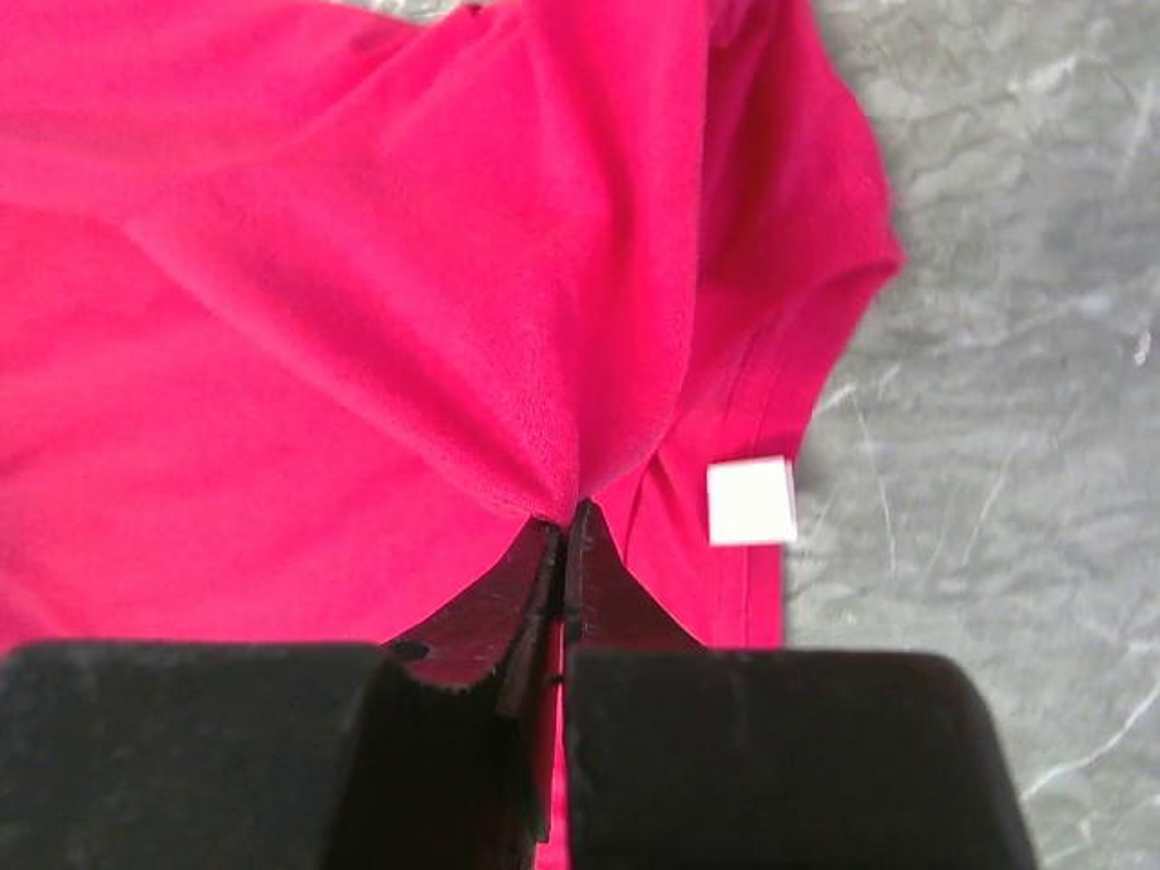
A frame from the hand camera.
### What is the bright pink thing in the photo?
It is a piece of fabric with folds and a stitched edge, possibly a garment.

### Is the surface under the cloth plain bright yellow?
No, it's grey with pale veins.

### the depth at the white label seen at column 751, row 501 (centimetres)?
22.9 cm.

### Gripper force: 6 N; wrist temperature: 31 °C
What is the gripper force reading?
6 N

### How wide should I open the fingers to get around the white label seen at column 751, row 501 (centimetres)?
2.8 cm.

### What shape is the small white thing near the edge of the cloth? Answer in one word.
Square

